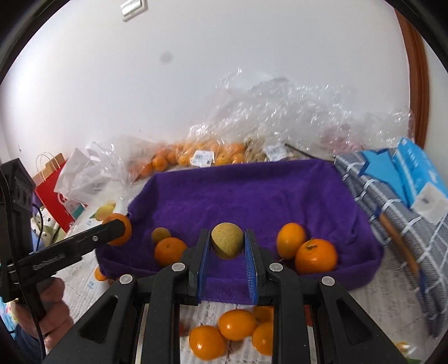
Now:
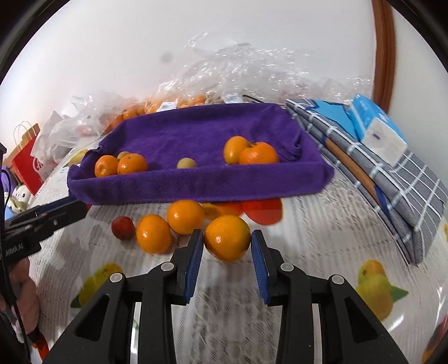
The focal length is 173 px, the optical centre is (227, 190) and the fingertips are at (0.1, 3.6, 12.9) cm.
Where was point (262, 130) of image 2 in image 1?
[312, 198]
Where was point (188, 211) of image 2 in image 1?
[241, 322]
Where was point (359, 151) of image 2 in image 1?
[412, 235]
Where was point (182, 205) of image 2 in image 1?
[234, 317]
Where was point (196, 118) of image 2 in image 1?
[237, 177]
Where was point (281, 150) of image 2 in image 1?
[335, 231]
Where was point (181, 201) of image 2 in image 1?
[233, 312]
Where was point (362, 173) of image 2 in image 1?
[410, 256]
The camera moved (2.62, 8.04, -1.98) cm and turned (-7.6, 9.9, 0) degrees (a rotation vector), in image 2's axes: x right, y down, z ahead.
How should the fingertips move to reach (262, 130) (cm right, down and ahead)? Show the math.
Same point in image 1: (312, 198)
Lens distortion: too large to triangulate
Depth by eye ≈ 26.6 cm
Right of the camera ≈ 5.7 cm
Down from the camera ≈ -9.9 cm
From the fingertips = (right, down, depth) - fingertips = (5.7, -9.9, 26.6) - (0.1, 3.6, 12.9) = (5.6, -13.5, 13.7) cm
Is that point where the fingertips would close? no
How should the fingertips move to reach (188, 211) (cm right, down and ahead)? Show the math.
Same point in image 1: (241, 322)
Lens distortion: too large to triangulate
Depth by eye ≈ 14.3 cm
Right of the camera = (x - centre x) × depth / focal length = (188 - 227) × 14.3 / 173 = -3.2 cm
Down from the camera = (y - centre y) × depth / focal length = (211 - 190) × 14.3 / 173 = 1.7 cm
From the fingertips = (right, down, depth) - fingertips = (-3.2, 1.7, 14.3) - (0.1, 3.6, 12.9) = (-3.3, -1.9, 1.4) cm
Is that point where the fingertips would close? no
